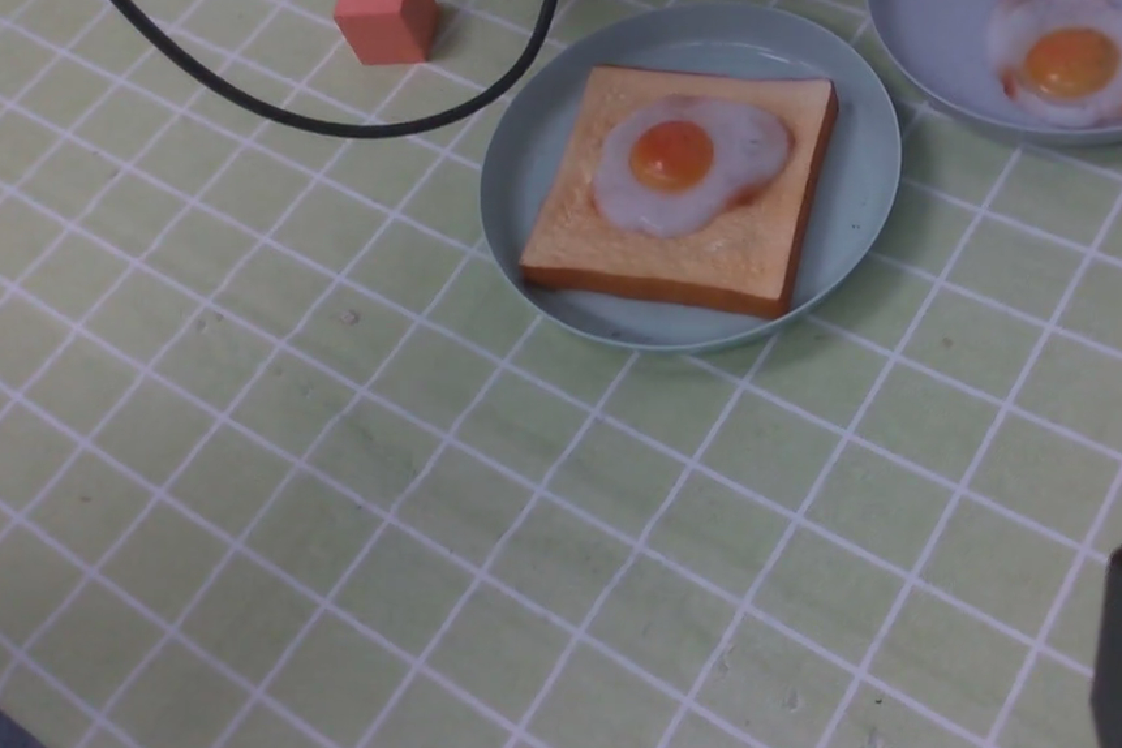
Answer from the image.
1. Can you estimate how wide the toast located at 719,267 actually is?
114 mm
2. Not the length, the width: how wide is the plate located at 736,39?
184 mm
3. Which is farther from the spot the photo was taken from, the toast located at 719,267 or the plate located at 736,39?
the plate
